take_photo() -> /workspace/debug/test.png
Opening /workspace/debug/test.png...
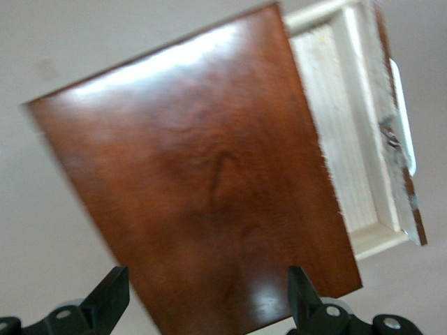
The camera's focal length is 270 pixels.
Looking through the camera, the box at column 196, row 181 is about 11 in away.
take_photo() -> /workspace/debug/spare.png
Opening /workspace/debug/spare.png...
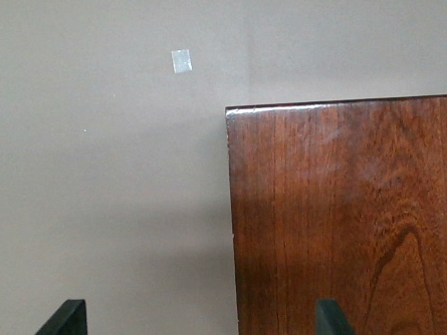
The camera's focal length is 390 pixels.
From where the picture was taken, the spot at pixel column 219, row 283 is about 22 in away.
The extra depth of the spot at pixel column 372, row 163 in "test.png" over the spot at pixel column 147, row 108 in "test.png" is 4 in.
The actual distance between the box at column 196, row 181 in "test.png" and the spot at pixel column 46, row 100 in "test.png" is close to 6 in.
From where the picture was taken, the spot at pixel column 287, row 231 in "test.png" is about 12 in away.
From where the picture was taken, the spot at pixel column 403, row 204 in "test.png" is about 13 in away.
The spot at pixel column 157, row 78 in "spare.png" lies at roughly 21 in from the camera.
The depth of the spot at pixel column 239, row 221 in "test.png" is 12 in.
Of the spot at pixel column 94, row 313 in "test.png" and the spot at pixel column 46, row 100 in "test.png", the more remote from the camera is the spot at pixel column 46, row 100 in "test.png".
